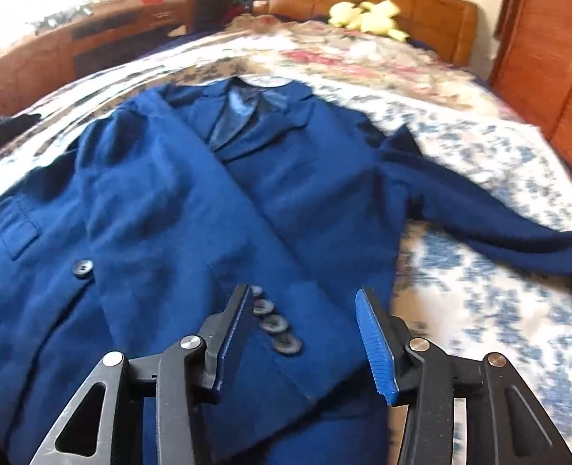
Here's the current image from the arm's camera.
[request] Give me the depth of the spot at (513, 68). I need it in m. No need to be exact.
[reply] 0.79 m
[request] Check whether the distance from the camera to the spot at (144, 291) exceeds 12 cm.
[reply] yep
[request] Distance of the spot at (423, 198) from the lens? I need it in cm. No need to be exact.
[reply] 25 cm
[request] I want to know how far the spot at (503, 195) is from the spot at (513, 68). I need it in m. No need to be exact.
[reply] 1.19 m
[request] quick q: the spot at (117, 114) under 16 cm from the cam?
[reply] nope
